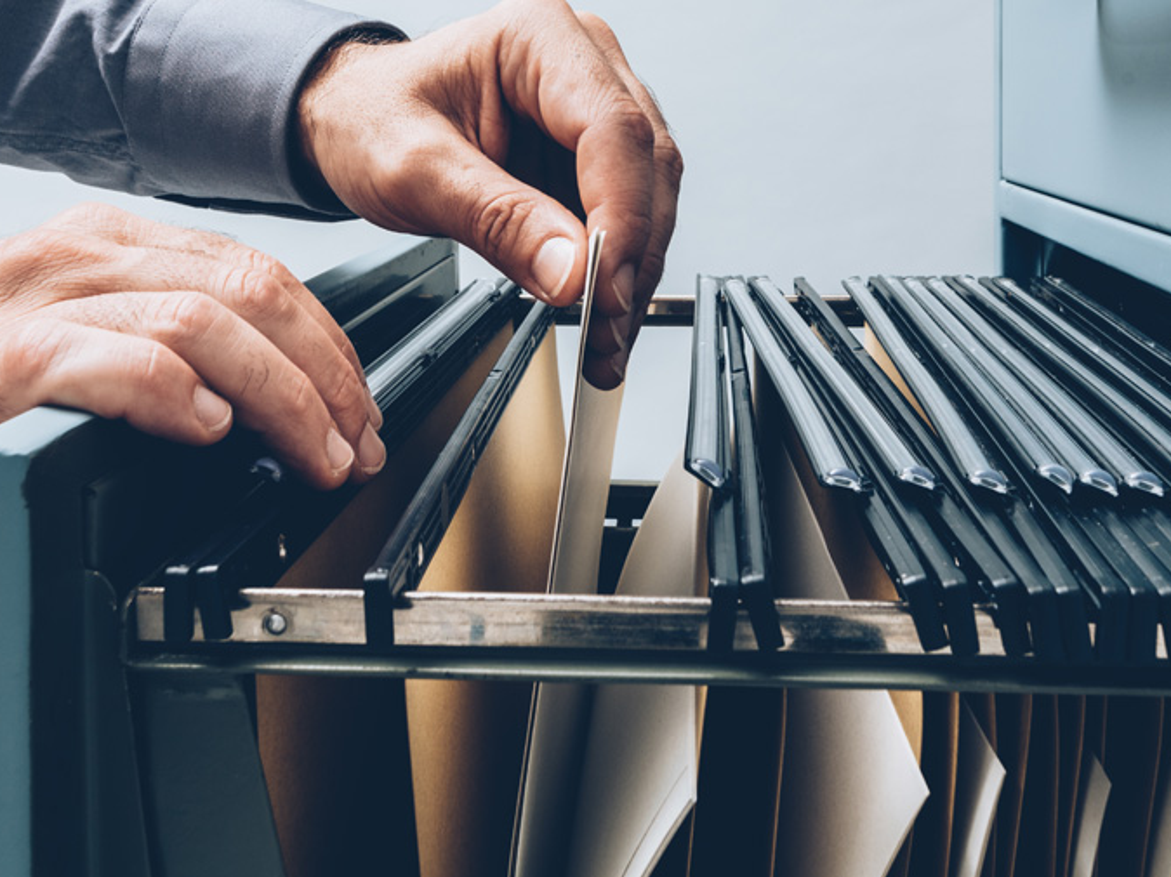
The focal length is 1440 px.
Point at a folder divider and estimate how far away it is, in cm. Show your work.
Position in the image: (301, 506)
Endpoints: (169, 634), (506, 285)
Apparent size = √((506 − 169)² + (634 − 285)²) = 485 px
Actual size ≈ 16.0 cm
Depth = focal length × actual size ÷ apparent size = 1440 × 16.0 ÷ 485 = 47.5 cm
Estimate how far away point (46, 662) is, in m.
0.397
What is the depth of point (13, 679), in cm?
39.4
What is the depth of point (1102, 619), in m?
0.394
